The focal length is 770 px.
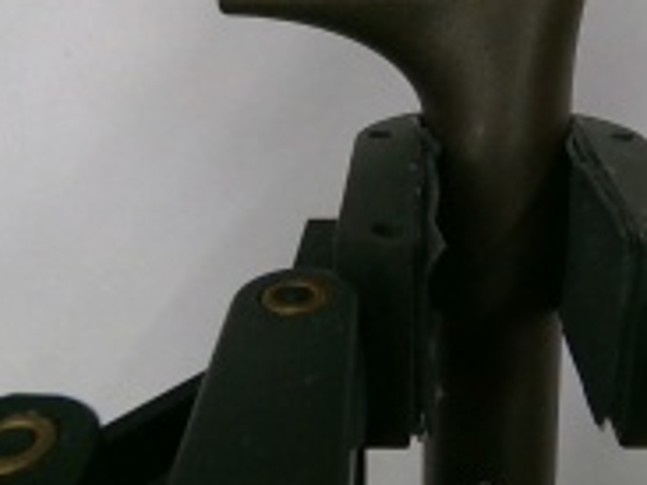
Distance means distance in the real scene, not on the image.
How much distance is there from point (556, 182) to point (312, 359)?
0.147 feet

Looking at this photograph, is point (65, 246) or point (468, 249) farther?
point (65, 246)

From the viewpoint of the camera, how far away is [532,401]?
0.321 feet

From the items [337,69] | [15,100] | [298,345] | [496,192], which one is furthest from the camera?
[15,100]

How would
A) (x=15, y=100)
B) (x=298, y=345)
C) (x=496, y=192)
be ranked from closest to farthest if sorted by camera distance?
(x=298, y=345)
(x=496, y=192)
(x=15, y=100)

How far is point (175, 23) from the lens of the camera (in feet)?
0.572

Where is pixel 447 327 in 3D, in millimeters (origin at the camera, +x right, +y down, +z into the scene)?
(16, 11, 97)

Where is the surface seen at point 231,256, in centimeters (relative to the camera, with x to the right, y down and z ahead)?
(-1.9, 0.3, 17.0)

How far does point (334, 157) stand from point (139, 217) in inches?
1.78

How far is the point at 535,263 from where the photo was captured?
94 mm

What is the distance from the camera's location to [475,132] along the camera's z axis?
0.091 meters

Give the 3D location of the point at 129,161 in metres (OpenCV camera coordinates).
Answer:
(-0.042, -0.018, 0.177)

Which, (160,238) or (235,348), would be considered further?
(160,238)

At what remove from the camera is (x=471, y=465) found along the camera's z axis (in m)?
0.099

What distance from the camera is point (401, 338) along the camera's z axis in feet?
0.254

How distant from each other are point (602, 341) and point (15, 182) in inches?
5.68

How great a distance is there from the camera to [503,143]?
91mm

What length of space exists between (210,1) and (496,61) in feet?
0.332

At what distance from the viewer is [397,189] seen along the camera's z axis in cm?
8.5

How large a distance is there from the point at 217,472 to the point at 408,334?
28mm

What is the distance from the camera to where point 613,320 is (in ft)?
0.255

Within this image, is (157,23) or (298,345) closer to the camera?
(298,345)
